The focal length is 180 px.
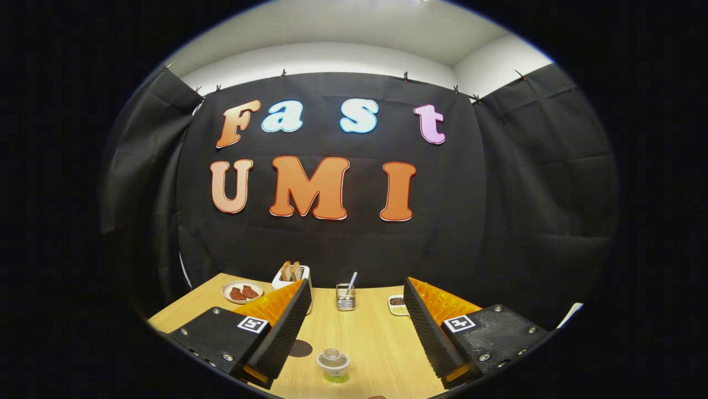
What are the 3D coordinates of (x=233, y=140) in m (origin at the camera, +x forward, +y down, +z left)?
(0.725, -0.400, 0.662)

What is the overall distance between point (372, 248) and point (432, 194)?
0.391m

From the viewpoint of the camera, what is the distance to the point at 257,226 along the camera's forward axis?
73.3cm

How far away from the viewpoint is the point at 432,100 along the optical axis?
2.598 ft

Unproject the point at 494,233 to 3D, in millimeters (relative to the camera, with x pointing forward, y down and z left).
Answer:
(772, 162, -730)

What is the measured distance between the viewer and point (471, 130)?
81.2cm

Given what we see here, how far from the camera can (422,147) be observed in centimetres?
78.7

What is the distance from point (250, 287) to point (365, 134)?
0.935 m

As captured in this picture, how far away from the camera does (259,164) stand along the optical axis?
2.404 feet

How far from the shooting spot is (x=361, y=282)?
0.763 metres

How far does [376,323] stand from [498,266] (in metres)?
0.726

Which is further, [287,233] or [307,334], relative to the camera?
[287,233]

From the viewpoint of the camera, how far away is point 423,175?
0.786 m

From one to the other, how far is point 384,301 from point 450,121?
1.071 m

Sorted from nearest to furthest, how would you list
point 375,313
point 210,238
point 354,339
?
1. point 354,339
2. point 375,313
3. point 210,238

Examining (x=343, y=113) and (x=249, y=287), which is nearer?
(x=249, y=287)

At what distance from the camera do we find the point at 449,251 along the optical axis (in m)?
0.793

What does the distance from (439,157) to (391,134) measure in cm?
26.7

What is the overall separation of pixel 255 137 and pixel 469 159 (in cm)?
110.6

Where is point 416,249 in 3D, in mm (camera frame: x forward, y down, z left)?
(779, 224, -259)

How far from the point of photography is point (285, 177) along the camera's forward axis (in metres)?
0.735

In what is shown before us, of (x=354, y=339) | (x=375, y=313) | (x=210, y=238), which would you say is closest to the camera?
(x=354, y=339)

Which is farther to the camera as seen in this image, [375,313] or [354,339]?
[375,313]
